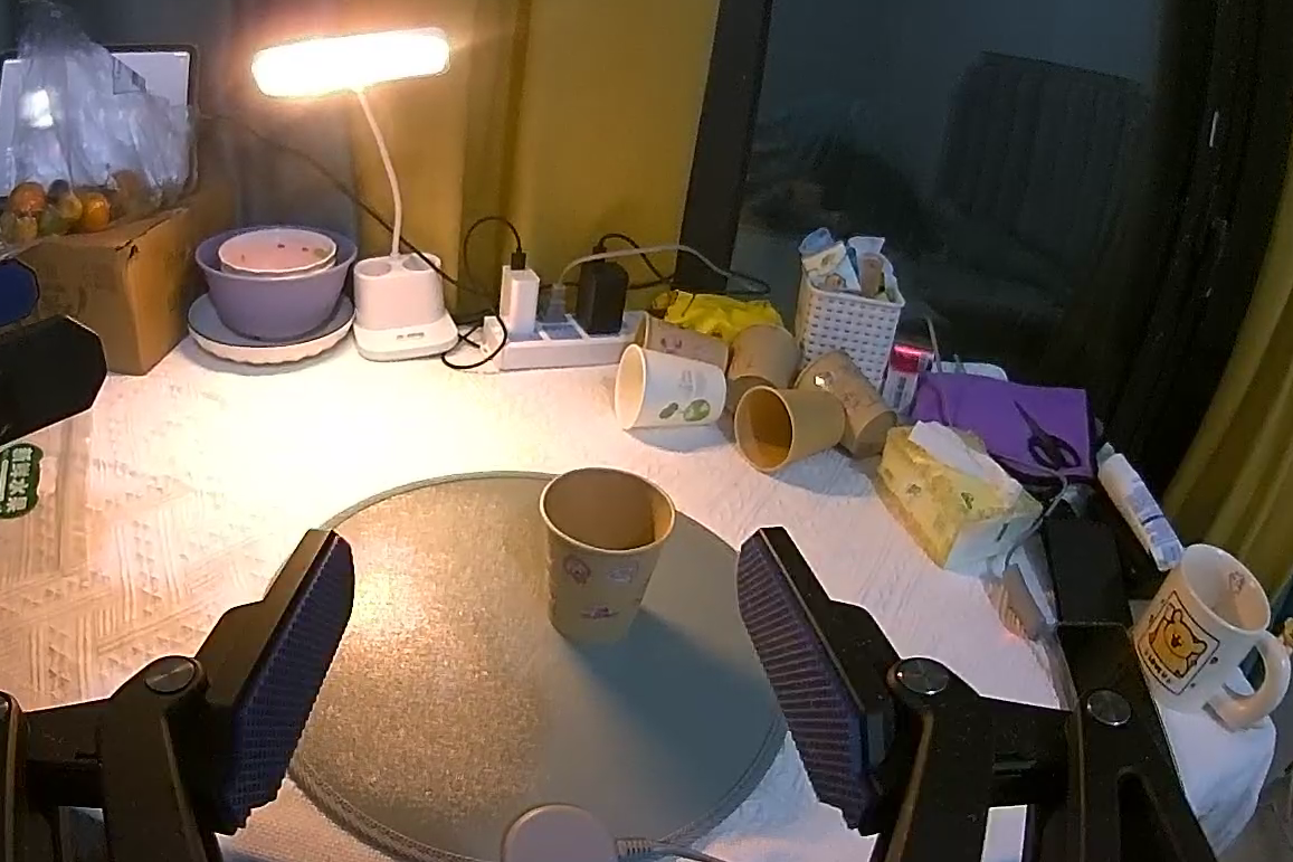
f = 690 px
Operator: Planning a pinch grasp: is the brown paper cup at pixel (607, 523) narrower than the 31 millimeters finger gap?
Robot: no
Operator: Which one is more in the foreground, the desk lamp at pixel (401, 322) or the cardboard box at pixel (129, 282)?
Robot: Between the cardboard box at pixel (129, 282) and the desk lamp at pixel (401, 322), the nearer to the camera turns out to be the cardboard box.
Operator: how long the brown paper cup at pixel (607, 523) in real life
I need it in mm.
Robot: The maximum extent of the brown paper cup at pixel (607, 523) is roughly 99 millimeters.
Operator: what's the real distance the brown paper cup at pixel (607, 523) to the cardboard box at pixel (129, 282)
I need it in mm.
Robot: From the brown paper cup at pixel (607, 523) to the cardboard box at pixel (129, 282) it is 452 millimeters.
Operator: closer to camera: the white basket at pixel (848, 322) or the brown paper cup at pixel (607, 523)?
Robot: The nearer to the camera, of the white basket at pixel (848, 322) and the brown paper cup at pixel (607, 523), is the brown paper cup.
